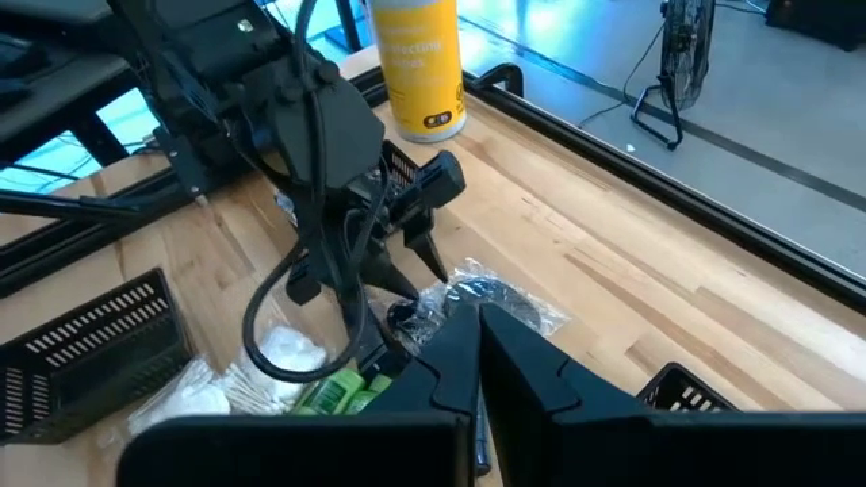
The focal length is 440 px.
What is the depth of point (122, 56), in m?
0.781
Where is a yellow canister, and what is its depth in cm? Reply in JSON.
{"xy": [413, 22], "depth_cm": 49.8}
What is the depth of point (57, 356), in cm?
43.7
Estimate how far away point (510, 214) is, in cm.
52.2
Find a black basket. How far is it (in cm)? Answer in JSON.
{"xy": [106, 352], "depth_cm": 45.1}
